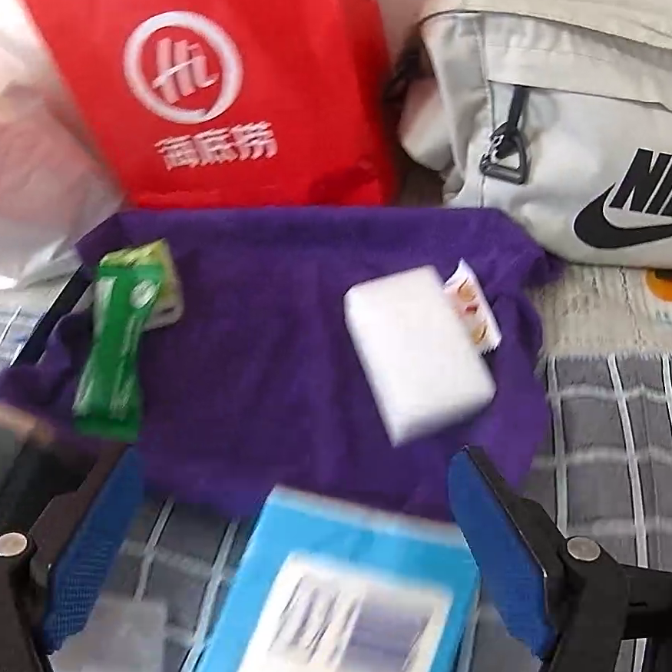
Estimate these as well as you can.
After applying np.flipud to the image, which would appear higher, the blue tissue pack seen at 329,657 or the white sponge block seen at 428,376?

the blue tissue pack

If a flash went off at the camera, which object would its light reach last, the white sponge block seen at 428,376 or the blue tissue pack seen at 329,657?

the white sponge block

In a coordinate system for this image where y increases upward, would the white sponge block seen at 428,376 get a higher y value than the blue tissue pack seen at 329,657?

yes

